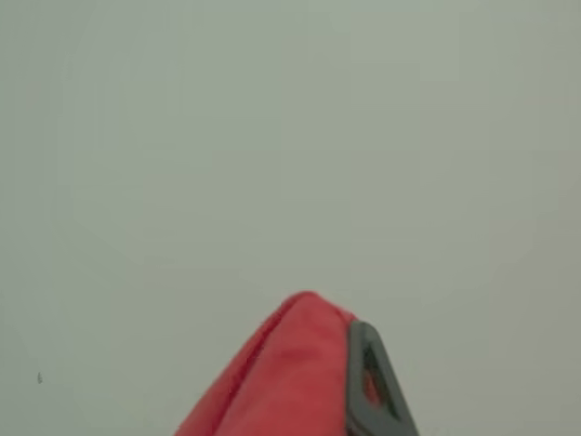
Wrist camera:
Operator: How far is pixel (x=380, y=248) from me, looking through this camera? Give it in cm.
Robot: From the lens, pixel (x=380, y=248) is about 45.1 cm away.
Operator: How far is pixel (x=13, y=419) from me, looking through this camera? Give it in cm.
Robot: From the lens, pixel (x=13, y=419) is about 40.3 cm away.
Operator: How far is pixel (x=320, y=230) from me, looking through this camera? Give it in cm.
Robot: From the lens, pixel (x=320, y=230) is about 44.5 cm away.
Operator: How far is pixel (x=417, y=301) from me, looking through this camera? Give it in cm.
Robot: From the lens, pixel (x=417, y=301) is about 45.1 cm away.
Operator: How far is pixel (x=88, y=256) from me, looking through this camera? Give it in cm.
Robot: From the lens, pixel (x=88, y=256) is about 42.1 cm away.
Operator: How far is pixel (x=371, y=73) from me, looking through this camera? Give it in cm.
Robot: From the lens, pixel (x=371, y=73) is about 46.0 cm away.
